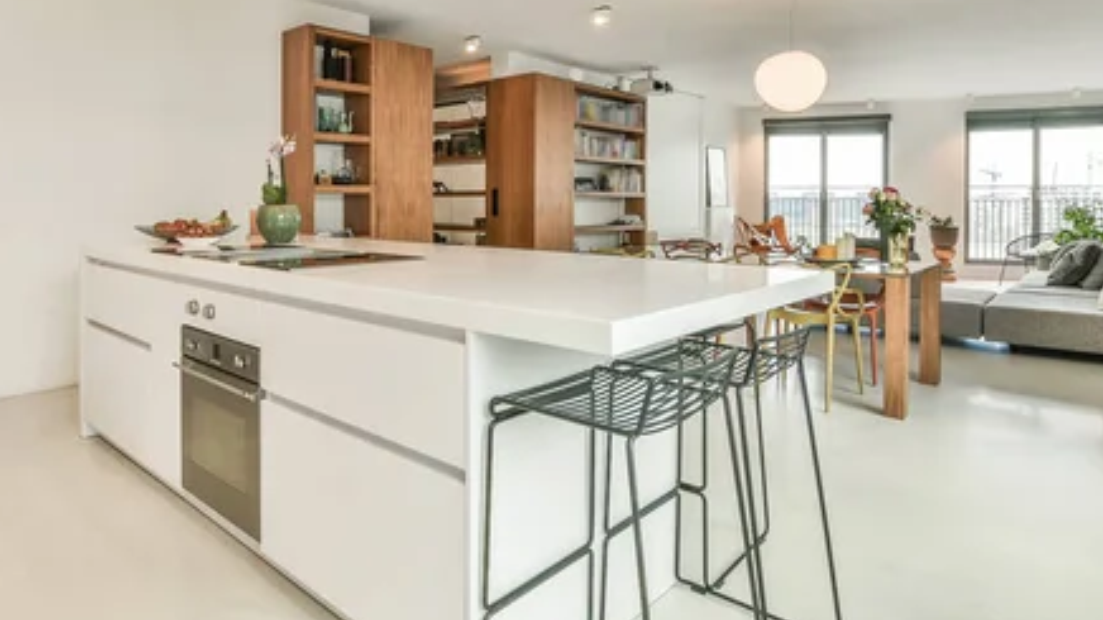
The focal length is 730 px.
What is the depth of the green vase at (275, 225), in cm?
293.8
